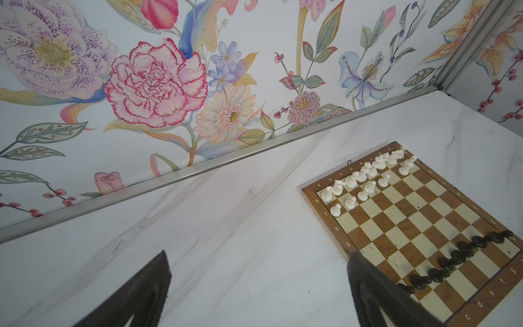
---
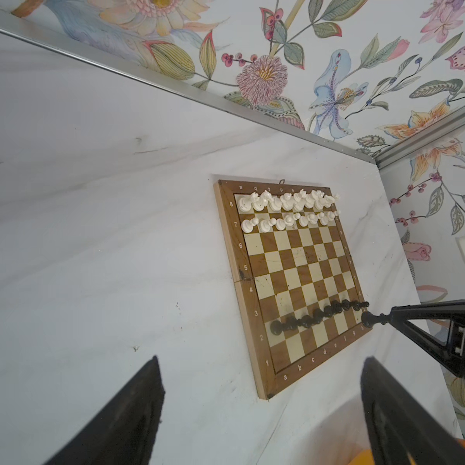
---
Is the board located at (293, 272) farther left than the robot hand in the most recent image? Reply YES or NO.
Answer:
NO
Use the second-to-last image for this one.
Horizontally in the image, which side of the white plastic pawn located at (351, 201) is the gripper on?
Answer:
left
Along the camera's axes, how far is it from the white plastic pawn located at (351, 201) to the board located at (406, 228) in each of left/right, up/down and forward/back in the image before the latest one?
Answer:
right by 78 millimeters / down by 37 millimeters / back by 13 millimeters
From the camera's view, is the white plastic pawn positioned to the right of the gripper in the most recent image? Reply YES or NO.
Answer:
NO
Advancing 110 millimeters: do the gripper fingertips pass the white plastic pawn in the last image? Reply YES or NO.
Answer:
NO
